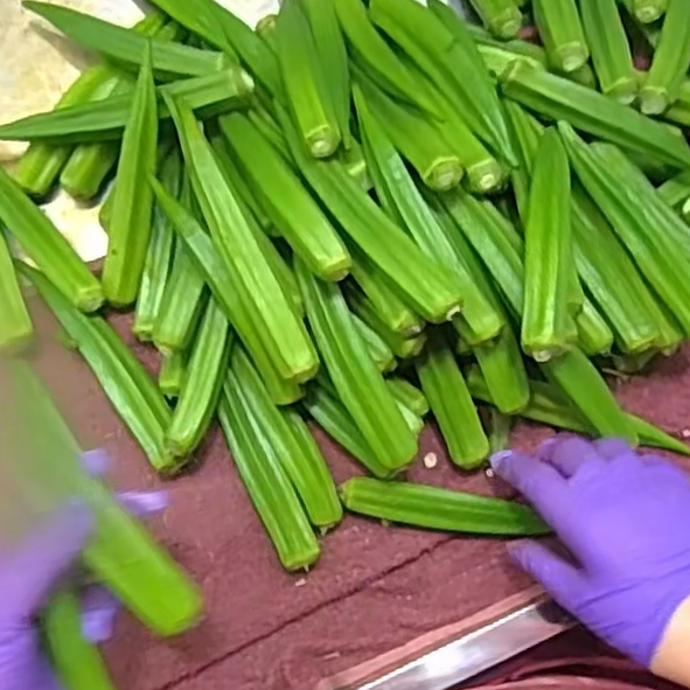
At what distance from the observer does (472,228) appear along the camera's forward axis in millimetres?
413

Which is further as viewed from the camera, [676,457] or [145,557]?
[676,457]

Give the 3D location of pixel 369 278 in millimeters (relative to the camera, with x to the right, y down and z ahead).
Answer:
(12, -34, 406)

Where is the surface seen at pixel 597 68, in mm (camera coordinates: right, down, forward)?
(148, -163, 474)

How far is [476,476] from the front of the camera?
17.73 inches

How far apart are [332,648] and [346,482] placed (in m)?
0.087

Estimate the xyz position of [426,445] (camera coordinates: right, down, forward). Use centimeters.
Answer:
(4.6, 5.7, 45.6)

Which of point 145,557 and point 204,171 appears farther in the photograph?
point 204,171

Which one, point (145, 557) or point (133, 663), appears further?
point (133, 663)

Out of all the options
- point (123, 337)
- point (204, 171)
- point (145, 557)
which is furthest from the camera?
point (123, 337)

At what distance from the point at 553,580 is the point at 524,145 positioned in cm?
22.8

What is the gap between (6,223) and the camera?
0.445m

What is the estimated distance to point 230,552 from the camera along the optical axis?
43.5 centimetres

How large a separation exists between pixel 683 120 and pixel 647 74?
3.4cm

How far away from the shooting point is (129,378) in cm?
42.9

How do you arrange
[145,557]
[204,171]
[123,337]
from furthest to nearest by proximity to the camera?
[123,337] > [204,171] > [145,557]

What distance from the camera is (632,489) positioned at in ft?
1.234

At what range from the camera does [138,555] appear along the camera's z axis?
1.060 ft

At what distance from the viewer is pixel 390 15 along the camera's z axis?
445 millimetres

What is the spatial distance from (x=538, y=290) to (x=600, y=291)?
66mm

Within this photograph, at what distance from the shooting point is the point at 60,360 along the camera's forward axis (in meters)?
0.449

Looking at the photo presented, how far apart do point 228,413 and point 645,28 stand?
13.46 inches

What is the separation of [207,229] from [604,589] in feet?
0.848
